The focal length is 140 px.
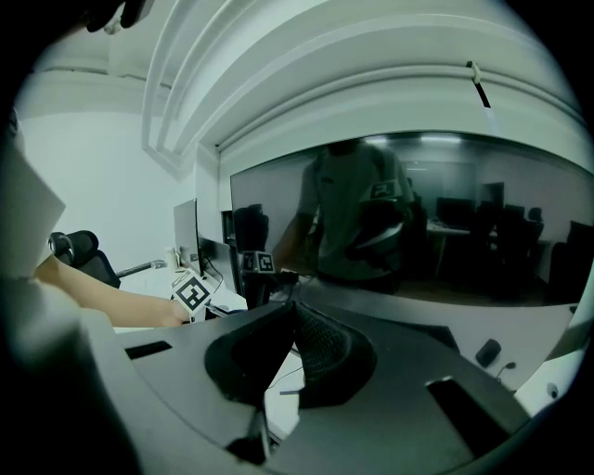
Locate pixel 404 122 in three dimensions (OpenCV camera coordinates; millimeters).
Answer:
(399, -415, 357)

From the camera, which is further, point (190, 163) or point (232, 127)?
point (190, 163)

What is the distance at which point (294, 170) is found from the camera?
163mm

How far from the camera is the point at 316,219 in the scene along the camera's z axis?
160 millimetres

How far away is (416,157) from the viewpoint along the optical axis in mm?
90

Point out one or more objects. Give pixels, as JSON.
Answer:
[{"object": "monitor", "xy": [464, 231]}]

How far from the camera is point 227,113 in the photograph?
667 millimetres

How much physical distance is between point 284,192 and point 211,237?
1237 millimetres

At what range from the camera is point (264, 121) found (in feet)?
2.420

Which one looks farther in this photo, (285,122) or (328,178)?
(285,122)

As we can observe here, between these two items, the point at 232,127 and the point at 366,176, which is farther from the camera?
the point at 232,127

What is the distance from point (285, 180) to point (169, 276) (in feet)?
3.559

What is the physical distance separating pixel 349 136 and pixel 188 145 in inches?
64.39

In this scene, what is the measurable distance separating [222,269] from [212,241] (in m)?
0.151

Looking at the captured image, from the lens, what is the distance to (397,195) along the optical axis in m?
0.107

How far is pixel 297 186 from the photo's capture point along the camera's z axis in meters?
0.165

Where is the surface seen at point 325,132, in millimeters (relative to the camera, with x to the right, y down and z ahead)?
(132, -465, 545)

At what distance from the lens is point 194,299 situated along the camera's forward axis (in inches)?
9.00
